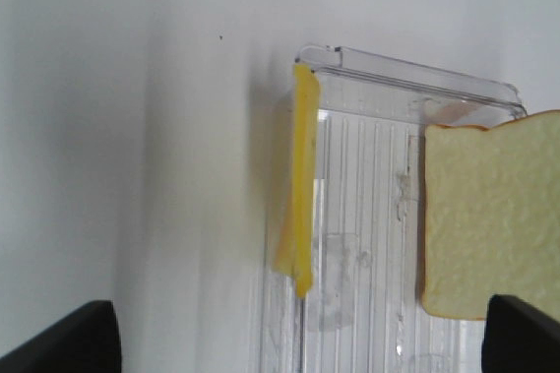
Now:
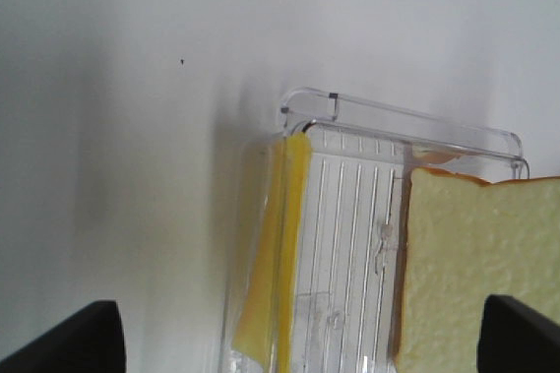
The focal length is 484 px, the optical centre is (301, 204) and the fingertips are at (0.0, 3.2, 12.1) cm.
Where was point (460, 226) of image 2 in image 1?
[467, 169]
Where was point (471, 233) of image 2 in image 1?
[478, 173]
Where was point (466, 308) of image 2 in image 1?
[477, 240]
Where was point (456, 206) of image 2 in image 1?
[463, 152]
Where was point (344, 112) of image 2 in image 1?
[349, 62]
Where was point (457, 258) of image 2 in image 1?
[467, 197]
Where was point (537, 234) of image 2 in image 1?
[532, 164]
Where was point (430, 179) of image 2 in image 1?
[441, 133]
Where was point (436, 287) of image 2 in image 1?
[451, 226]
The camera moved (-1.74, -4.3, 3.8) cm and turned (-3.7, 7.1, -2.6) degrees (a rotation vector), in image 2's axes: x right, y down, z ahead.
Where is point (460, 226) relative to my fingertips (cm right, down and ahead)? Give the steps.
Same point in image 1: (467, 169)
Lens distortion: small
Without the rotation = (467, 169) rotated by (3.7, -7.1, 2.6) degrees = (405, 145)
Disparity in y = 145 − 226 = -81 px
Pixels from centre = 145 − 204 = -59 px
Depth = (focal length × move down − pixels from centre × move ahead) ÷ disparity = (484 × (-4.3) − (-59) × 3.8) ÷ (-81) = (-2081.2 − (-224.2)) ÷ (-81) = -1857 ÷ (-81) = 22.9 cm
Right of the camera = (x − centre x) × depth ÷ focal length = (460 − 301) × 22.9 ÷ 484 = 7.5 cm
Down from the camera = (y − centre y) × depth ÷ focal length = (226 − 204) × 22.9 ÷ 484 = 1.0 cm
Offset = (right, down, depth) − fingertips = (7.5, 1.0, 22.9) − (0.0, 3.2, 12.1) = (7.5, -2.2, 10.8) cm
Between the fingers? no
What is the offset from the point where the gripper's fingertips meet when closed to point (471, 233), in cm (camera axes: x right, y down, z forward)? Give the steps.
Same point in image 1: (478, 173)
Lens distortion: small
Without the rotation = (478, 173) rotated by (3.7, -7.1, 2.6) degrees = (415, 150)
Disparity in y = 150 − 233 = -83 px
Pixels from centre = 150 − 204 = -54 px
Depth = (focal length × move down − pixels from centre × move ahead) ÷ disparity = (484 × (-4.3) − (-54) × 3.8) ÷ (-83) = (-2081.2 − (-205.2)) ÷ (-83) = -1876 ÷ (-83) = 22.6 cm
Right of the camera = (x − centre x) × depth ÷ focal length = (471 − 301) × 22.6 ÷ 484 = 7.9 cm
Down from the camera = (y − centre y) × depth ÷ focal length = (233 − 204) × 22.6 ÷ 484 = 1.4 cm
Offset = (right, down, depth) − fingertips = (7.9, 1.4, 22.6) − (0.0, 3.2, 12.1) = (7.9, -1.8, 10.5) cm
Between the fingers? no
